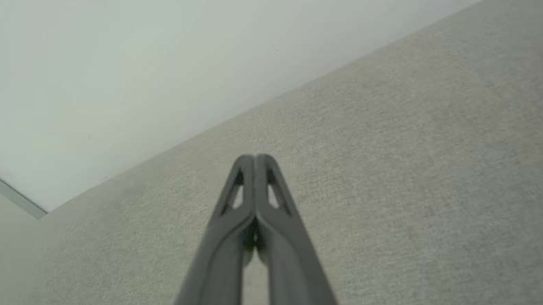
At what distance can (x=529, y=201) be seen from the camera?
20.1 cm

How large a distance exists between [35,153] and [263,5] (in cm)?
68.4

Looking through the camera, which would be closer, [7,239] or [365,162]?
[365,162]

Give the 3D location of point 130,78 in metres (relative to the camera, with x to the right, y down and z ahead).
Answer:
(-0.287, -0.151, 0.668)

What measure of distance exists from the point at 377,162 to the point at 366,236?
6.8 centimetres

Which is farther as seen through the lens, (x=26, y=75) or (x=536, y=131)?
(x=26, y=75)

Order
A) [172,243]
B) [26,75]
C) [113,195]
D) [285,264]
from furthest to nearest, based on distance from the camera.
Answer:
1. [26,75]
2. [113,195]
3. [172,243]
4. [285,264]

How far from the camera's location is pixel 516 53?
11.53 inches

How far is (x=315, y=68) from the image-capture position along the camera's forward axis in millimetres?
628

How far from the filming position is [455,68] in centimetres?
31.9

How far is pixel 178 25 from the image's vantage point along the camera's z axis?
59.3 centimetres

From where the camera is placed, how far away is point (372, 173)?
27.2 centimetres

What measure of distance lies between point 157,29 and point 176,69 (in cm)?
8.2

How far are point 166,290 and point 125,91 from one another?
20.10 inches

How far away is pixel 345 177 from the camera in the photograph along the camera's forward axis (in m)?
0.283

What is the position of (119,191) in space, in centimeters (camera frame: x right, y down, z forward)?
(-24.2, 6.2, 52.4)

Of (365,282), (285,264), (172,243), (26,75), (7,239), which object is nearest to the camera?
(285,264)

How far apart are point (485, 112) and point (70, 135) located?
0.816m

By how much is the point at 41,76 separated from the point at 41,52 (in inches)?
2.29

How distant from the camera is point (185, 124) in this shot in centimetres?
72.6

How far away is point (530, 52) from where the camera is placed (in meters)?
0.286

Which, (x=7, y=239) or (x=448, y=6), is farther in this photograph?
(x=7, y=239)

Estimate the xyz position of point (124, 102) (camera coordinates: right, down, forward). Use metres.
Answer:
(-0.314, -0.107, 0.702)
